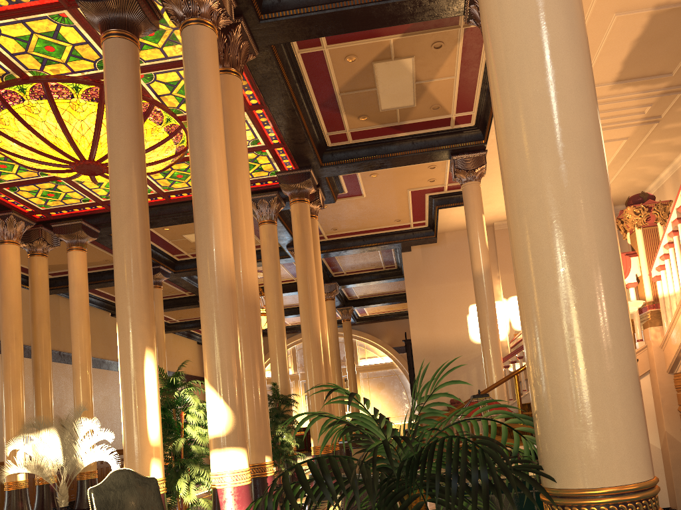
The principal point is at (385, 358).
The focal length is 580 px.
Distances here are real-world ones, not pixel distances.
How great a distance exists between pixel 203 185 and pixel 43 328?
7901mm

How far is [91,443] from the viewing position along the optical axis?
1125cm

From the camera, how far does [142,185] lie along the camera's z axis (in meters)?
5.74

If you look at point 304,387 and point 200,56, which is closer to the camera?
point 200,56

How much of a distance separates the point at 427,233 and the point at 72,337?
8.78m

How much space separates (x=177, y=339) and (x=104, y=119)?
18.0 metres

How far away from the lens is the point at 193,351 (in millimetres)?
26864

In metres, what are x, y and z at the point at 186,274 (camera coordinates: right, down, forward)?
(-5.57, -2.31, 16.05)

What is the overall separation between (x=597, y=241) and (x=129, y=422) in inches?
188

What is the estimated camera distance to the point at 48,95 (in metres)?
7.59

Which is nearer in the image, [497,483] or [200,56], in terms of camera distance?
[497,483]

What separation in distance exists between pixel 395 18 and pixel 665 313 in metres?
4.61

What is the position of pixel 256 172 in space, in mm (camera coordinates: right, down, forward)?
(-2512, -3529, 10981)

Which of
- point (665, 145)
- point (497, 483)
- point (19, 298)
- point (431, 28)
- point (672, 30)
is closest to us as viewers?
point (497, 483)

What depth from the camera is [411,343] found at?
16121 mm

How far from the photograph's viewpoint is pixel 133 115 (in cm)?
576

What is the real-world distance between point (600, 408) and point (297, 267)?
359 inches

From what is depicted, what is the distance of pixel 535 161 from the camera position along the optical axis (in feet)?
6.14

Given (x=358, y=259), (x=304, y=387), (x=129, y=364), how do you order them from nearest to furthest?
(x=129, y=364), (x=358, y=259), (x=304, y=387)

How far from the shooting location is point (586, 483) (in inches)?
68.8

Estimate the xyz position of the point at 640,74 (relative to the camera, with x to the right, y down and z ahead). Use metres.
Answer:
(4.07, -4.62, 9.40)

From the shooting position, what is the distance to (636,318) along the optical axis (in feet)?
20.0

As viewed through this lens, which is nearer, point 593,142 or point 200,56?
point 593,142
